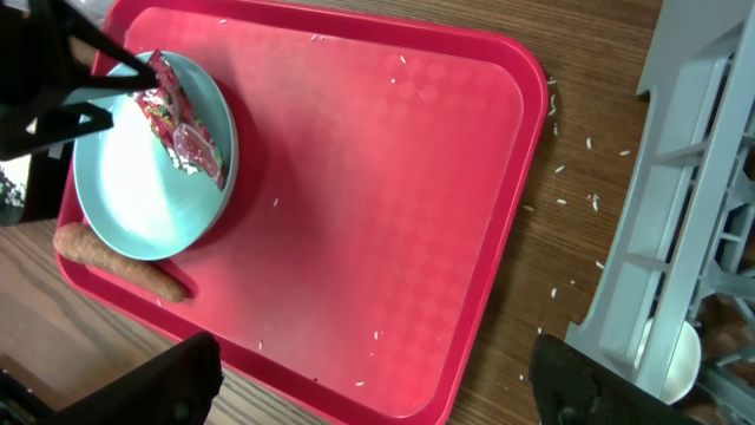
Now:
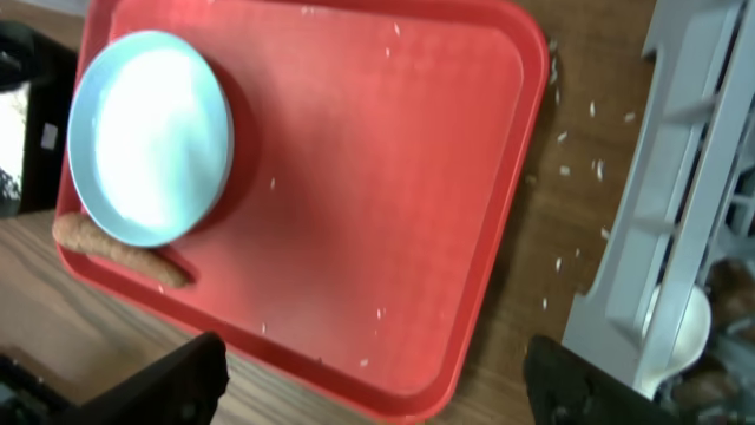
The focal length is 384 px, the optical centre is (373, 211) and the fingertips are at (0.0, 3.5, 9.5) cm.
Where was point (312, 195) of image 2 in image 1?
[313, 216]
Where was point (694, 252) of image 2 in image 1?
[685, 288]
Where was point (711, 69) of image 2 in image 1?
[701, 115]
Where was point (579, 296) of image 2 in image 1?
[574, 326]
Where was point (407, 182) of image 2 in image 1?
[408, 205]
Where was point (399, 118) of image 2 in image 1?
[402, 144]
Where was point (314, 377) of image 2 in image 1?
[308, 398]
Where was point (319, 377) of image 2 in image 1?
[313, 398]
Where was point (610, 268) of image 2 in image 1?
[604, 299]
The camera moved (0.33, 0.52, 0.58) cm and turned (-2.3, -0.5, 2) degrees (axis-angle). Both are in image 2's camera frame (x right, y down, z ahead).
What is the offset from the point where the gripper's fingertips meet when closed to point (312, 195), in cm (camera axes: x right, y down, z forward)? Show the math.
Match in image 1: (313, 216)
Lens distortion: small
Corrected for the turn = (313, 216) rotated by (2.3, 0.5, -2) degrees = (316, 203)
Parallax in y = 203 − 195 = 8 px, too small to triangulate
Depth ≈ 30.4 cm
Right of the camera = (x − centre x) × depth / focal length = (312 − 373) × 30.4 / 384 = -4.8 cm
Down from the camera = (y − centre y) × depth / focal length = (195 − 211) × 30.4 / 384 = -1.3 cm
Offset = (right, down, depth) − fingertips = (-4.8, -1.3, 30.4) − (0.0, 3.5, 9.5) = (-4.8, -4.8, 20.9) cm
If I closed now, would that point be between the fingertips? no
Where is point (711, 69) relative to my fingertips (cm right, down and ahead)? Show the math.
Match in image 1: (701, 115)
Lens distortion: small
Corrected for the turn = (701, 115) rotated by (2.3, 0.5, -2) degrees = (707, 86)
Parallax in y = 86 − 69 = 17 px
Pixels from centre = 86 − 211 = -125 px
Depth = (focal length × move down − pixels from centre × move ahead) / parallax = (384 × 0.52 − (-125) × 0.58) / 17 = (199.68 − (-72.5)) / 17 = 272.18 / 17 = 16.0 cm
Right of the camera ≈ 14.3 cm
Down from the camera ≈ -6.0 cm
Offset = (right, down, depth) − fingertips = (14.3, -6.0, 16.0) − (0.0, 3.5, 9.5) = (14.3, -9.5, 6.5) cm
If I closed now, would that point be between the fingertips? no
